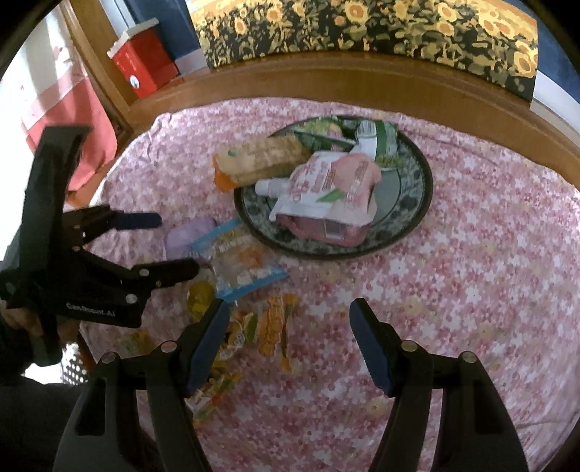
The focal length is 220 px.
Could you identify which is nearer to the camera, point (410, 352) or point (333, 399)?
point (410, 352)

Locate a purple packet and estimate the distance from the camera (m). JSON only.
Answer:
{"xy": [189, 230], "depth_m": 0.183}

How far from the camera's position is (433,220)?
5.85 inches

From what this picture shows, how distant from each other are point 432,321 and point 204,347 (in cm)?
13.1

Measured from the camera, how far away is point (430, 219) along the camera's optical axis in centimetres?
15.0

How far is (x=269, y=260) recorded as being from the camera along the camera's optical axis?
16.2cm

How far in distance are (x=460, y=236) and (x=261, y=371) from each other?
17.7cm

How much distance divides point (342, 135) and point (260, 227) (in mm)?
110

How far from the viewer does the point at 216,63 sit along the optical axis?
0.922 ft

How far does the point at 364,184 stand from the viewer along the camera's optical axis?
0.143 meters

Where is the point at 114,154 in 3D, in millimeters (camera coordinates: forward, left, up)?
(495, 554, 280)

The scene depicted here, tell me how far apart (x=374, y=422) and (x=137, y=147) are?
0.531 m

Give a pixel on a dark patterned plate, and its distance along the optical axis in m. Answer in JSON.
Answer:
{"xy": [416, 214], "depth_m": 0.144}

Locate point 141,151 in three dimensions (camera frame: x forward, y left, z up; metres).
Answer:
(0.341, 0.294, 0.181)

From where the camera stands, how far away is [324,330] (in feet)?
0.435

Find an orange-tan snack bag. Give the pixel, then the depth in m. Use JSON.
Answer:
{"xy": [261, 159], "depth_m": 0.186}

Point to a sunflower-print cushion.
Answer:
(362, 28)

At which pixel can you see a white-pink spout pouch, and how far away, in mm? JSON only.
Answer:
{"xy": [326, 181], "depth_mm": 149}

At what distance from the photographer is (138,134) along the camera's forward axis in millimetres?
518

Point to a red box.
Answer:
(144,61)

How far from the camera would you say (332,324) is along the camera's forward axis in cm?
13.3

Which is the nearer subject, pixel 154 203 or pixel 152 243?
pixel 152 243

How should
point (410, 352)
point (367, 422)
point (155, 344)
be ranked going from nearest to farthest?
point (410, 352) < point (367, 422) < point (155, 344)
